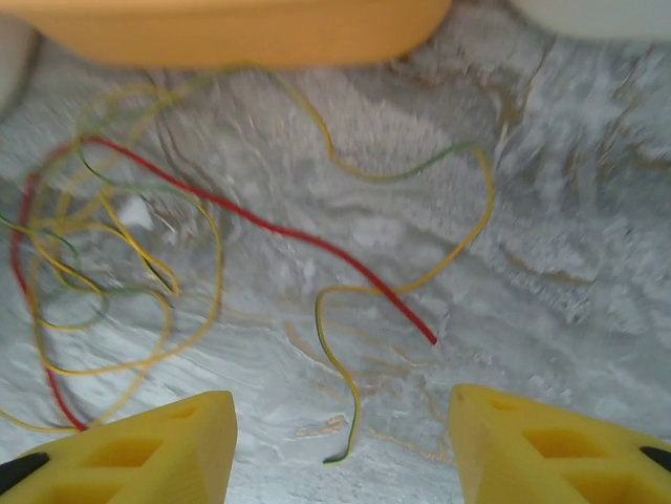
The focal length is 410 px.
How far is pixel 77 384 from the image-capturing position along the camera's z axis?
0.211m

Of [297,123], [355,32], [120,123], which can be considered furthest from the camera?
[120,123]

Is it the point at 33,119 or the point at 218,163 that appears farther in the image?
the point at 33,119

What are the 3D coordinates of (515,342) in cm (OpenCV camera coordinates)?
(7.5, 3.8, 17.2)

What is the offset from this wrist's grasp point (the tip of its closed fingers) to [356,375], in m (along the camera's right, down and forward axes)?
(0.008, 0.019, 0.089)

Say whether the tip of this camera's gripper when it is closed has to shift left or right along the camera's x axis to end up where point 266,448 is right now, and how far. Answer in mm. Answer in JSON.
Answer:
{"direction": "left", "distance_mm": 33}

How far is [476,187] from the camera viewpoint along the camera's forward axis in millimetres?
186

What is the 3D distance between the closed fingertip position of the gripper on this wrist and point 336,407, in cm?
9.5

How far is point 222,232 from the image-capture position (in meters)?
0.209

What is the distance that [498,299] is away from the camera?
6.93 inches

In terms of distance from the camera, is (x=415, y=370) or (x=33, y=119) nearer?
(x=415, y=370)

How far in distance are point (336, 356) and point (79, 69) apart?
0.233m

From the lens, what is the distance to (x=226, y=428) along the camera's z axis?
8.9cm

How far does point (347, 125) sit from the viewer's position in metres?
0.205

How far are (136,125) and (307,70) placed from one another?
0.338 feet

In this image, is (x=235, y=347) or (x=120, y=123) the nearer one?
(x=235, y=347)

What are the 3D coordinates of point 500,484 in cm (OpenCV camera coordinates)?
(2.7, 3.8, 6.7)

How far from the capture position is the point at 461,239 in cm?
18.4

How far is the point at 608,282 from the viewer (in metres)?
0.168

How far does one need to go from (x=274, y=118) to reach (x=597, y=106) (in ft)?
0.502

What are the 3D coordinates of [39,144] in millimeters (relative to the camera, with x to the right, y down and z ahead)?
(-180, -65, 245)

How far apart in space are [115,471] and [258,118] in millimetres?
188

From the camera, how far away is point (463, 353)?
0.175 m

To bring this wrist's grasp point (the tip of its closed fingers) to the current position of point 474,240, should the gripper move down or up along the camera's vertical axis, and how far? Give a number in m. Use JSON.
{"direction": "up", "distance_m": 0.041}

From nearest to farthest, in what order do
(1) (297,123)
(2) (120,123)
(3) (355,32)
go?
1. (3) (355,32)
2. (1) (297,123)
3. (2) (120,123)

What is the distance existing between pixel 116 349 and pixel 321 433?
115 millimetres

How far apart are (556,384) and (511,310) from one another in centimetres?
3.4
